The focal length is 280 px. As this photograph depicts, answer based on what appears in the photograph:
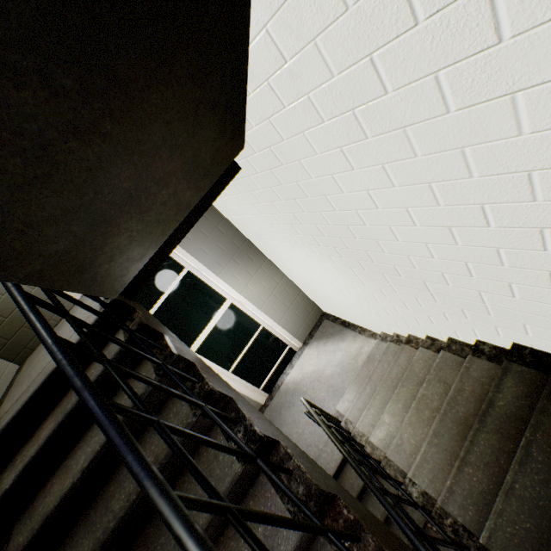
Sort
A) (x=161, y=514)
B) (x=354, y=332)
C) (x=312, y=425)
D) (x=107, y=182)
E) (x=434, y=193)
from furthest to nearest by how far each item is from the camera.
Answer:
(x=354, y=332) > (x=312, y=425) > (x=434, y=193) > (x=107, y=182) > (x=161, y=514)

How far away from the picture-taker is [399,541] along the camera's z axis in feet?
4.09

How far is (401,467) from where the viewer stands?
8.14 ft

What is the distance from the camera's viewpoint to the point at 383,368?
3.69m

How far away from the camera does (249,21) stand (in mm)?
1265

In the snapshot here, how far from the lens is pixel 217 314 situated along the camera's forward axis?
14.9 feet

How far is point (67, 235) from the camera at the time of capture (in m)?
1.13

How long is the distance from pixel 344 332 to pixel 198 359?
3510 millimetres

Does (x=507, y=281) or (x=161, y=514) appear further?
(x=507, y=281)

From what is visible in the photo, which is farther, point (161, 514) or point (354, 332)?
point (354, 332)

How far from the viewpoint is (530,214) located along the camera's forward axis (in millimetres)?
1234

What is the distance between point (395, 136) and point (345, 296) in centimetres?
278

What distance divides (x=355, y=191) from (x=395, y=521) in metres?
1.80

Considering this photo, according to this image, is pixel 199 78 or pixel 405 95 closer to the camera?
pixel 405 95

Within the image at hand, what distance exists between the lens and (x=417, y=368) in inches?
121

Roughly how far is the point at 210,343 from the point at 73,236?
12.1ft

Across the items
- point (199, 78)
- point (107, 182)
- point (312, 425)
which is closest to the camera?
point (107, 182)

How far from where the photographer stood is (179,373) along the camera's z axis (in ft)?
5.06

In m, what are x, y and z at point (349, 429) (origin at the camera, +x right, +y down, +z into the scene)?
(0.94, 1.96, 3.51)

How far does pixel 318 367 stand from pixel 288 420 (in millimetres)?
991

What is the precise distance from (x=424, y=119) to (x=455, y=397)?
2.30 metres

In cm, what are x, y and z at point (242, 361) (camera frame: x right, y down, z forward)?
(-60, 155, 498)

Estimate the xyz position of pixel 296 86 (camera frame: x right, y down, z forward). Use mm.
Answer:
(109, -973, 1419)
